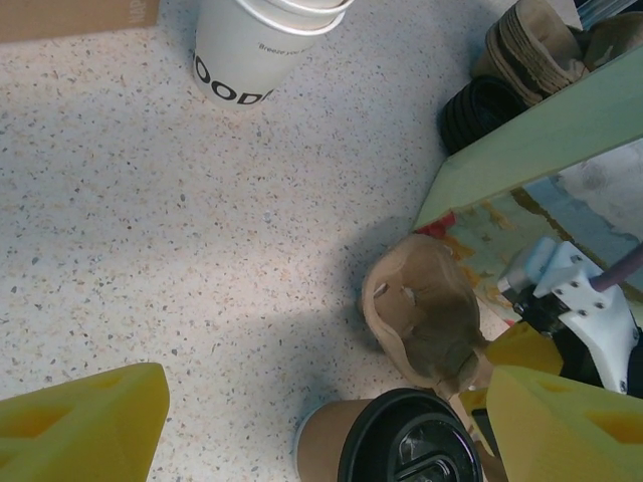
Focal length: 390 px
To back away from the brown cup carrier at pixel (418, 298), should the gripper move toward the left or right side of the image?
left

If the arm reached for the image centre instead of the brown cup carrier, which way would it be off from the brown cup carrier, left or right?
left

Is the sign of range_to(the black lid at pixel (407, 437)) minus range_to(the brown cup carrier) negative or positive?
negative

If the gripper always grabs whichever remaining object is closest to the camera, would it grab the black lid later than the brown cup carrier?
no

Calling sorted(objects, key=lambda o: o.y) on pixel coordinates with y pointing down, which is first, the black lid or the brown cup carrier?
the brown cup carrier

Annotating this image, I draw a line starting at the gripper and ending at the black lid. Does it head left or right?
right

